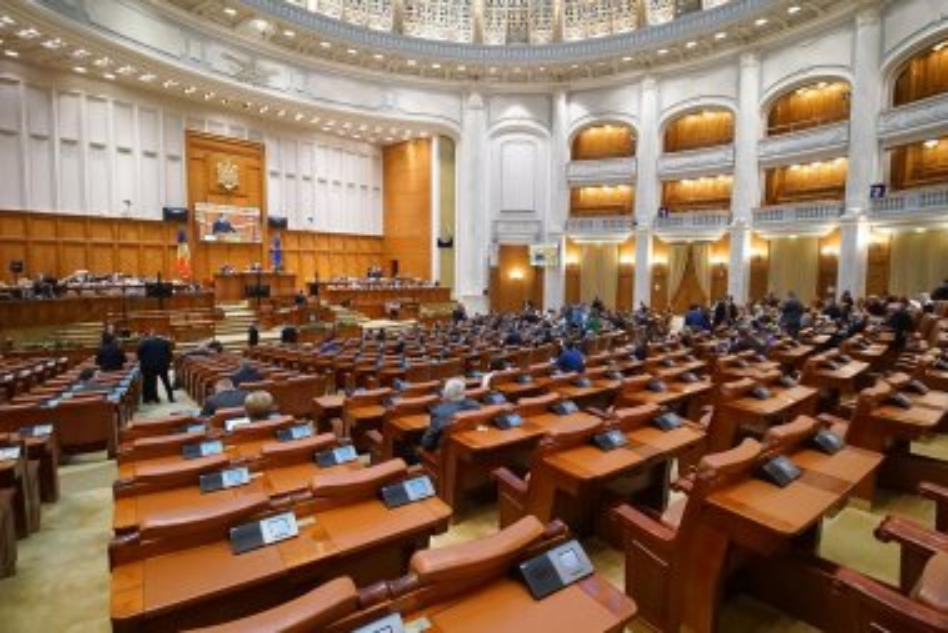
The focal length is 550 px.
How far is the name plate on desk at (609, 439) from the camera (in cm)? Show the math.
Endpoints: (594, 444), (623, 434)
Actual span: about 18.1 cm
Span in the image = sqrt((623 - 594)^2 + (444 - 434)^2) = 31 px
Distance from the camera = focal length * actual span / span in the image = 550 * 18.1 / 31 = 321.1 cm
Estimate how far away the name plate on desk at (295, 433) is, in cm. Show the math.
Endpoints: (277, 437), (313, 428)
Actual span: about 23.6 cm
Span in the image = sqrt((313 - 277)^2 + (437 - 428)^2) = 37 px
Distance from the camera = focal length * actual span / span in the image = 550 * 23.6 / 37 = 350.8 cm
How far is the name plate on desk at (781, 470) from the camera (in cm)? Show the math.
Endpoints: (766, 459), (792, 482)
Actual span: about 16.0 cm
Span in the image = sqrt((792 - 766)^2 + (482 - 459)^2) = 35 px
Distance from the camera = focal length * actual span / span in the image = 550 * 16.0 / 35 = 251.4 cm
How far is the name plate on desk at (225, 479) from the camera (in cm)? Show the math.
Endpoints: (199, 485), (251, 474)
Actual span: about 25.3 cm
Span in the image = sqrt((251 - 199)^2 + (485 - 474)^2) = 53 px
Distance from the camera = focal length * actual span / span in the image = 550 * 25.3 / 53 = 262.5 cm
